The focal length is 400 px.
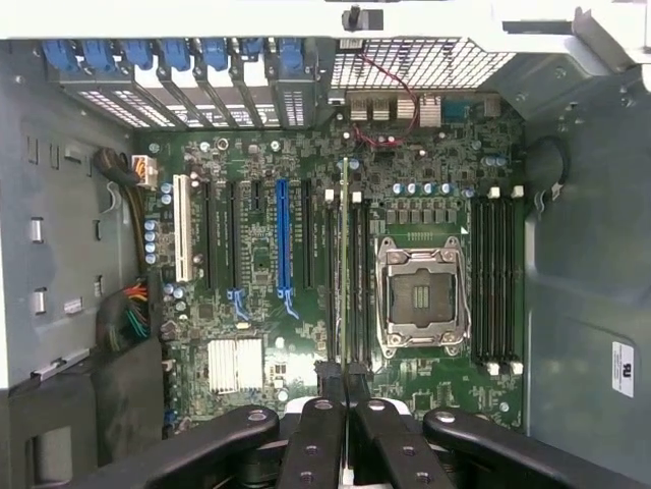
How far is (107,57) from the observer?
21.1 centimetres

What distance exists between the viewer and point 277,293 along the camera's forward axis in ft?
1.111

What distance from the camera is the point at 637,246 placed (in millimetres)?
219

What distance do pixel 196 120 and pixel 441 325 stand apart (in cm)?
25.9

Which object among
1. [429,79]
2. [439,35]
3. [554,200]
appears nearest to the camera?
[439,35]

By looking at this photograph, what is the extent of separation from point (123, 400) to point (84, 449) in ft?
0.123

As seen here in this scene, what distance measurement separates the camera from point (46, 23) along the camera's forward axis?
7.04 inches

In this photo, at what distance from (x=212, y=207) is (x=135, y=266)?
79 millimetres

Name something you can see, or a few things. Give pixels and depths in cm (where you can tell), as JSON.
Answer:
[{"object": "empty processor socket", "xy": [422, 297], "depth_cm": 34.1}, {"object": "ram", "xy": [345, 265]}]

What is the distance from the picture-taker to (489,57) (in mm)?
247

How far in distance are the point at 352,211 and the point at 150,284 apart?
17.3 centimetres

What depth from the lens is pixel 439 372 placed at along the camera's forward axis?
34.7 centimetres

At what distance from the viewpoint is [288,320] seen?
340mm

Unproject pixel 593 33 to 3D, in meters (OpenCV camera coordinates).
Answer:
(0.134, -0.108, 0.198)

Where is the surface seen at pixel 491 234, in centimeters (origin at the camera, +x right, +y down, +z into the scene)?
(14.3, -1.2, 34.2)

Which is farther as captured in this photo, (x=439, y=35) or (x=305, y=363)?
(x=305, y=363)

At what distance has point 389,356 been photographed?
1.129ft

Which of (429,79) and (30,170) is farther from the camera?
(429,79)
